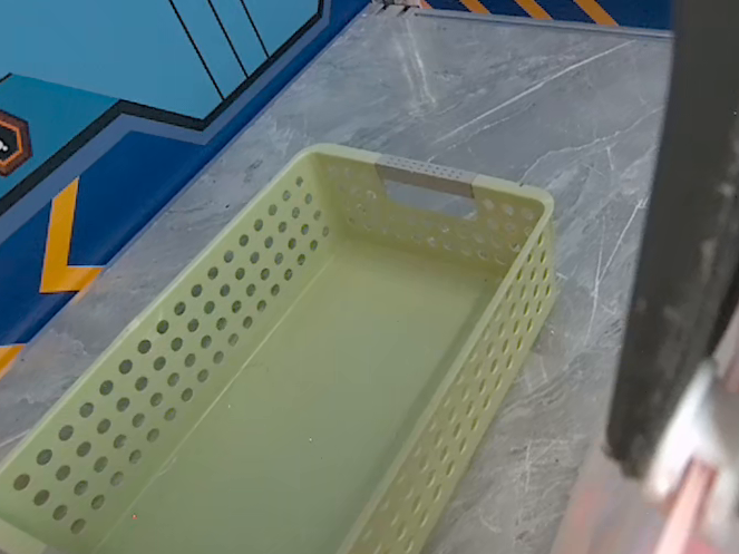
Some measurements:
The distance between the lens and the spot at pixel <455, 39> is 80.3 cm.
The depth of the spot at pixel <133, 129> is 75.0 cm.
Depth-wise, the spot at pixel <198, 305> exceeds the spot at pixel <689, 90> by 48.5 cm.
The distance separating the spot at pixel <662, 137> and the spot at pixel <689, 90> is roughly 0.5 cm.
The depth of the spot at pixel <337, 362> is 55.2 cm.
